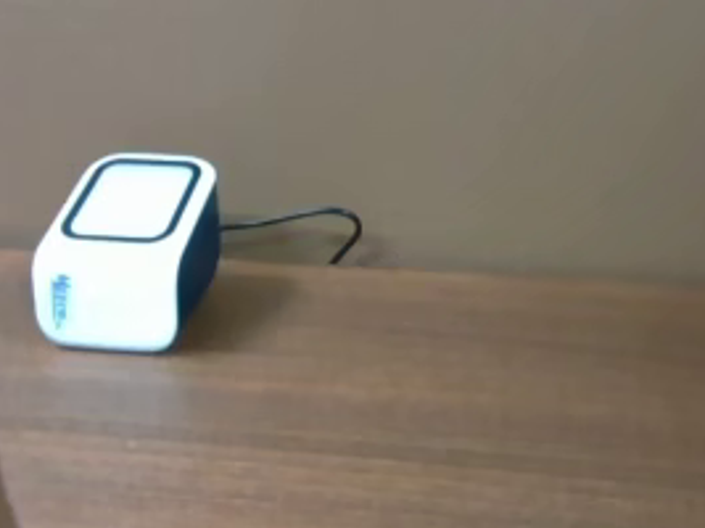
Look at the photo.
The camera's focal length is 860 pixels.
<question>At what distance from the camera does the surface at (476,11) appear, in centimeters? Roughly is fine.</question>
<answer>56</answer>
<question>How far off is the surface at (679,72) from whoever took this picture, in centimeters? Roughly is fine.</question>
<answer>55</answer>
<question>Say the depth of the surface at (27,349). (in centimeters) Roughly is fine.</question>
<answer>54</answer>
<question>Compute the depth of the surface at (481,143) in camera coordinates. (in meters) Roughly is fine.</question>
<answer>0.60</answer>
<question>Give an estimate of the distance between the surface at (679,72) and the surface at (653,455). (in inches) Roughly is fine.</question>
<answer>11</answer>
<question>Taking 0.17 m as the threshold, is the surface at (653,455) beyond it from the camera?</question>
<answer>Yes.</answer>
